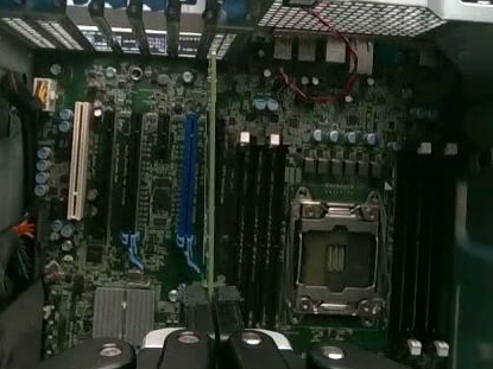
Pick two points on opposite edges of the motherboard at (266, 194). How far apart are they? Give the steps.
Physical size ≈ 27.1 cm
Edges: (37, 198), (395, 193)
Size in pixels = √((395 − 37)² + (198 − 193)²) = 358 px
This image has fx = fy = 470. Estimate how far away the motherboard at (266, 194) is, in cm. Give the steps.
Depth = focal length × physical size ÷ size in pixels = 470 × 27.1 ÷ 358 = 35.6 cm
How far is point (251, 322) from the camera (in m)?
0.347
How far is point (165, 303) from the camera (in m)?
0.350
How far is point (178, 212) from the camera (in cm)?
35.0
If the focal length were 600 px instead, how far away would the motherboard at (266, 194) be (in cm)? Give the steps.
Depth = focal length × physical size ÷ size in pixels = 600 × 27.1 ÷ 358 = 45.4 cm
